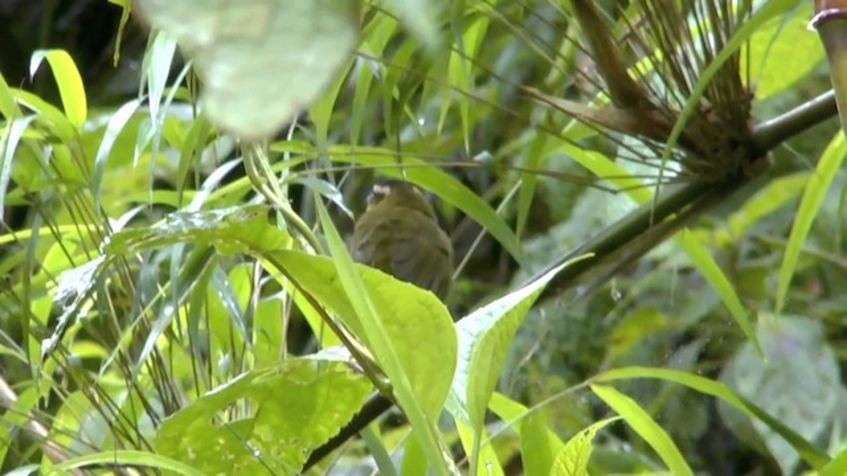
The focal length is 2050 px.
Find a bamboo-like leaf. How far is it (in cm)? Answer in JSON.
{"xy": [719, 283], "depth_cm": 101.6}
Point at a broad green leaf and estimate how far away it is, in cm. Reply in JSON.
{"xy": [724, 397], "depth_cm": 92.9}
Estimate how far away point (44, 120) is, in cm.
95.9
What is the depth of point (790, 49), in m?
1.093
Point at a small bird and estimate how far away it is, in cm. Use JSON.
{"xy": [404, 237], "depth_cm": 106.3}
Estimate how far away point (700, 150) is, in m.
0.948
